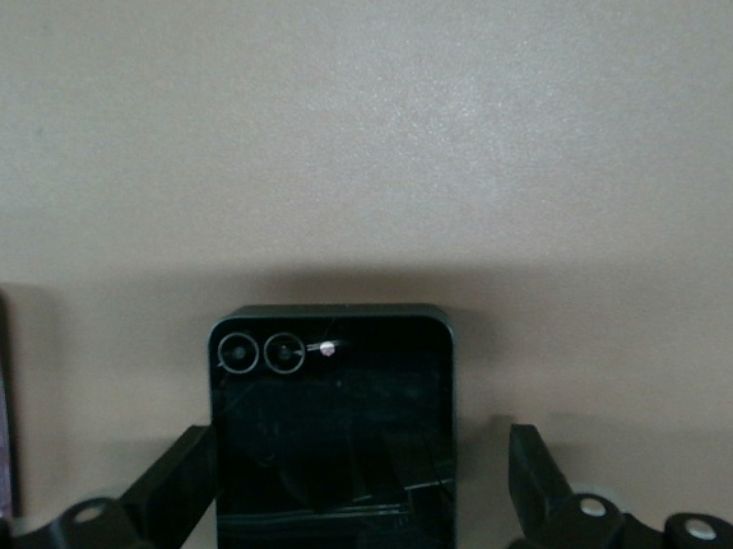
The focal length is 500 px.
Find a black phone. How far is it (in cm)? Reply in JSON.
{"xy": [333, 399], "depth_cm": 14.2}
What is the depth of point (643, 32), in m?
0.14
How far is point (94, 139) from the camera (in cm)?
15.3
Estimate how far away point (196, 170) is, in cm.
15.3
